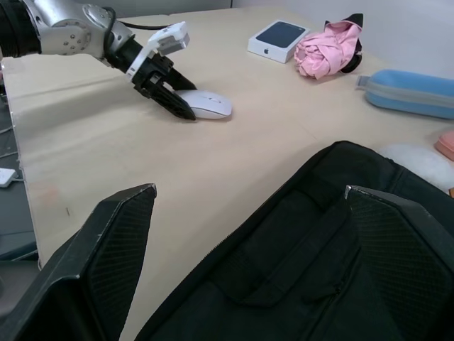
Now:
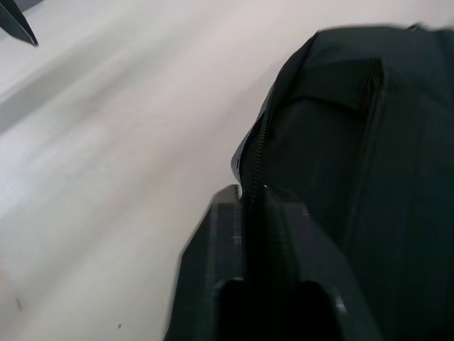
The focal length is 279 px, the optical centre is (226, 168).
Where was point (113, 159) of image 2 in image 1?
[151, 144]
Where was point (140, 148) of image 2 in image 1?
[171, 143]
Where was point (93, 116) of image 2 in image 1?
[142, 113]
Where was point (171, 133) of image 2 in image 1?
[193, 142]
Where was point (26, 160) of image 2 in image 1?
[88, 124]
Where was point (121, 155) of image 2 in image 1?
[158, 144]
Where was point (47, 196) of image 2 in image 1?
[101, 150]
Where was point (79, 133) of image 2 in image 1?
[130, 120]
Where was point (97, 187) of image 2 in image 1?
[138, 157]
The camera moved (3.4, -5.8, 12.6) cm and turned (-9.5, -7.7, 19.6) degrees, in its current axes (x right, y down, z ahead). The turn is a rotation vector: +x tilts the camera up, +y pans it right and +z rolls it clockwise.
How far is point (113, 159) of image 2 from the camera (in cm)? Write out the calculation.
Match in image 1: (151, 144)
Lens distortion: small
Without the rotation = (151, 144) rotated by (9.5, 7.7, -19.6) degrees = (177, 119)
Parallax in x = 177 - 113 = 64 px
Pixels from centre = 177 - 226 = -49 px
Depth = (focal length × move right - pixels from centre × move ahead) / parallax = (279 × 3.4 - (-49) × 12.6) / 64 = (948.6 - (-617.4)) / 64 = 1566 / 64 = 24.5 cm
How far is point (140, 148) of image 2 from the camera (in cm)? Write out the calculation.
Match in image 1: (171, 143)
Lens distortion: small
Without the rotation = (171, 143) rotated by (9.5, 7.7, -19.6) degrees = (195, 111)
Parallax in x = 195 - 140 = 55 px
Pixels from centre = 195 - 226 = -31 px
Depth = (focal length × move right - pixels from centre × move ahead) / parallax = (279 × 3.4 - (-31) × 12.6) / 55 = (948.6 - (-390.6)) / 55 = 1339.2 / 55 = 24.3 cm
